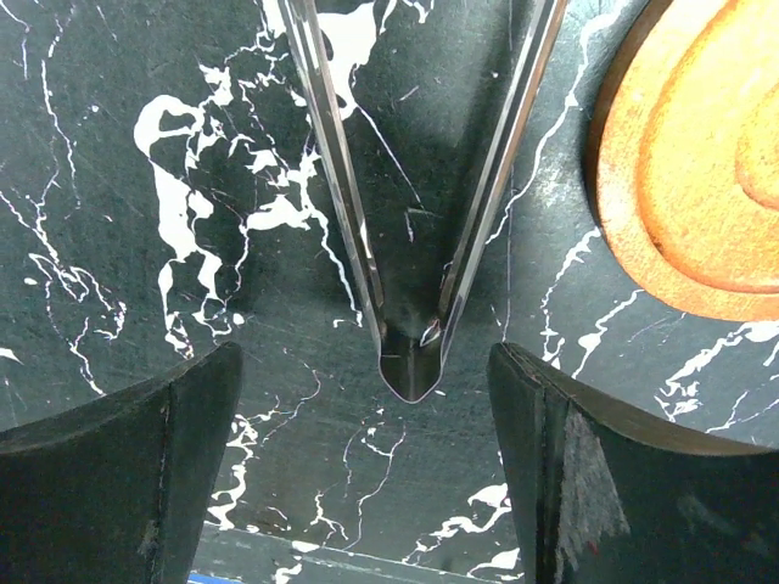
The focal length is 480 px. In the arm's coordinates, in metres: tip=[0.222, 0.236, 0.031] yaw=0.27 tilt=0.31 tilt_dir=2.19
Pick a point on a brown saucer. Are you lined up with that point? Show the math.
Brown saucer: pixel (694, 183)
Spot straight below the gripper: (370, 321)
Offset right in the image ≈ 0.085 m
Offset up in the image ≈ 0.055 m
Image right, in the arm's axes = (cos(yaw), sin(yaw)) = (cos(0.27), sin(0.27)) = (0.964, 0.267)
Image up, in the arm's axes = (-sin(yaw), cos(yaw)) = (-0.267, 0.964)
Move = offset right × image right + offset up × image up = 0.085 × (0.964, 0.267) + 0.055 × (-0.267, 0.964) = (0.067, 0.076) m
Target = tip + move = (0.222, 0.236) + (0.067, 0.076) = (0.289, 0.312) m
Distance to move = √(0.067² + 0.076²) = 0.101 m
Lined up (within 0.02 m)? 0.101 ≥ 0.02, so no
